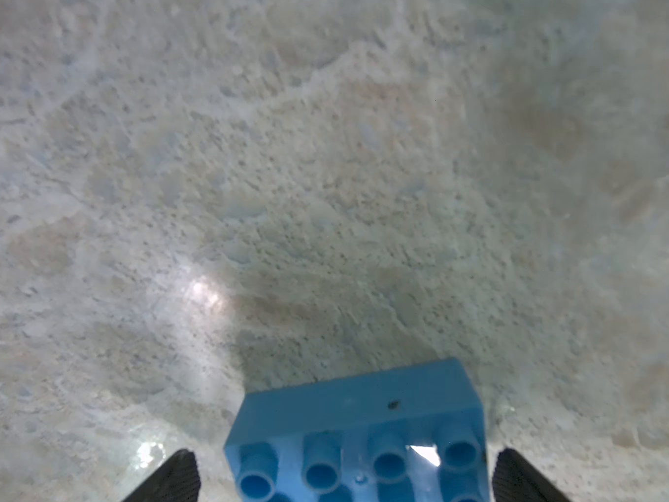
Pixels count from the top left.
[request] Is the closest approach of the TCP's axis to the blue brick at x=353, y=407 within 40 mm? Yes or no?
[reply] yes
